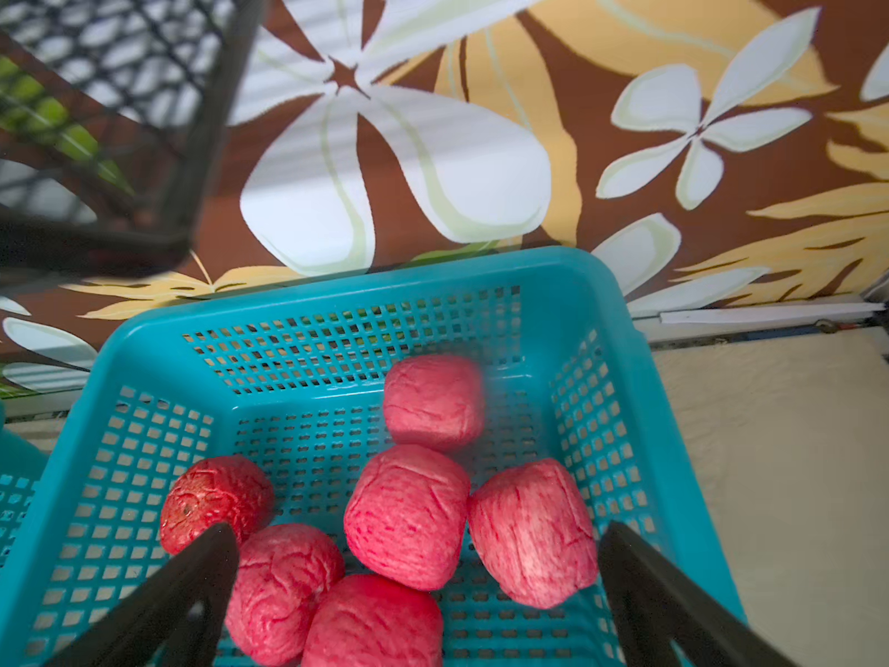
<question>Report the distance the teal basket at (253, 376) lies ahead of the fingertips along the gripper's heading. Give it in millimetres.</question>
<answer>203 mm</answer>
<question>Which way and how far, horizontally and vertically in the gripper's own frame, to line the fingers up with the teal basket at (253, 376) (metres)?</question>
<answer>0.139 m left, then 0.084 m down</answer>
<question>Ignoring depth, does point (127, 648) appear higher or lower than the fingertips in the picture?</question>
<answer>lower</answer>
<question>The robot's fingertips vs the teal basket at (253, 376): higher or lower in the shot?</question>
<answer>lower</answer>
